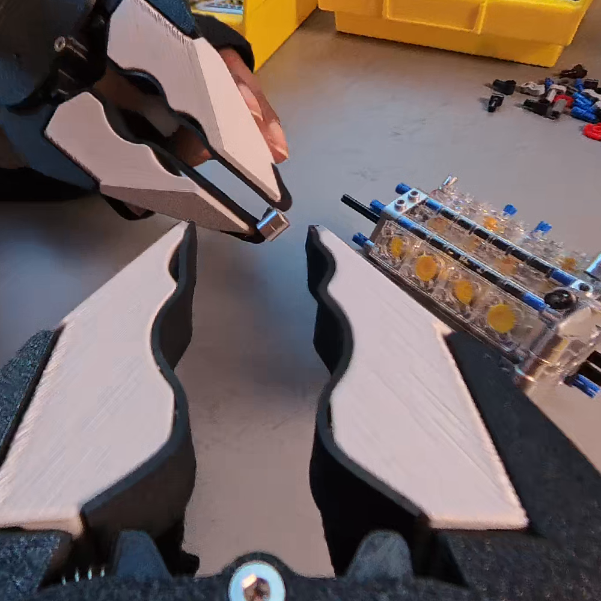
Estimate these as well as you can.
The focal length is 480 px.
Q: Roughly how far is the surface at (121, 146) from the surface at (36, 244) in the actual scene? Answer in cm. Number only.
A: 16.8
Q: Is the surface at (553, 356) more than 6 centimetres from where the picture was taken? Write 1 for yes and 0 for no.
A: 1
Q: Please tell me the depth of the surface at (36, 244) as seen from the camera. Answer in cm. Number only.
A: 29.5
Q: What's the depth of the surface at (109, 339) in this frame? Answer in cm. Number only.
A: 9.0
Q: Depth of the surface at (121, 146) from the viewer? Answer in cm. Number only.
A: 16.6
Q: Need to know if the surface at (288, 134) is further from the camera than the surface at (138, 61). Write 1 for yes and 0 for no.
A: 1
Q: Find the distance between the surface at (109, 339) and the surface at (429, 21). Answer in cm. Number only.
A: 39.5
